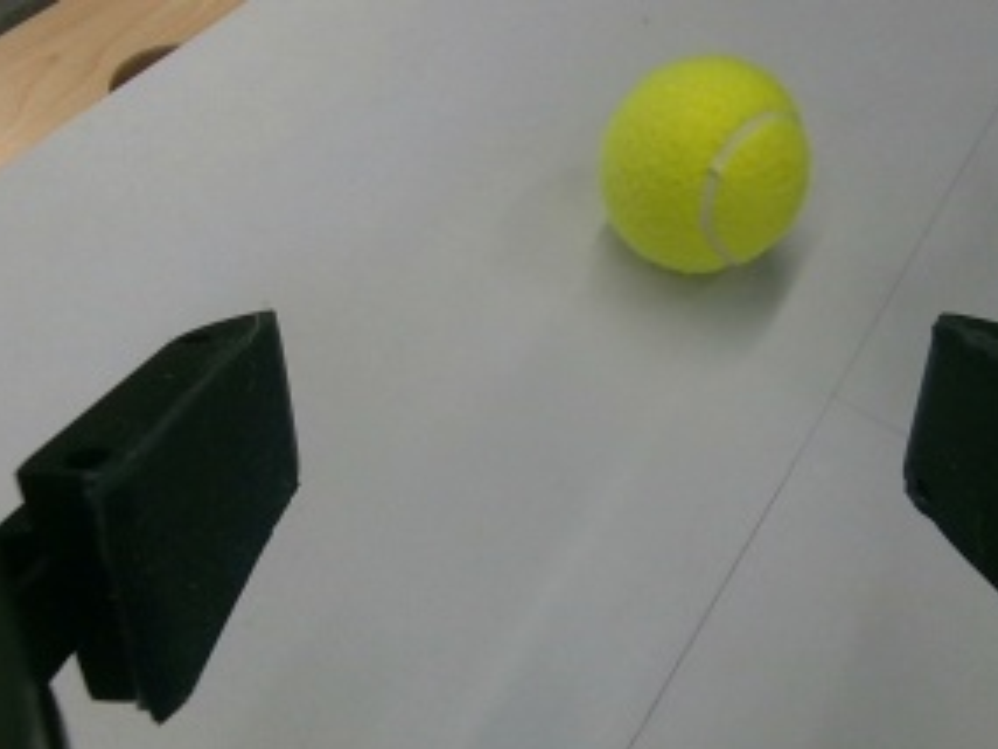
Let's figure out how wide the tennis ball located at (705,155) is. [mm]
60 millimetres
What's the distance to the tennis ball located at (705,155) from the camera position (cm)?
21.5 centimetres
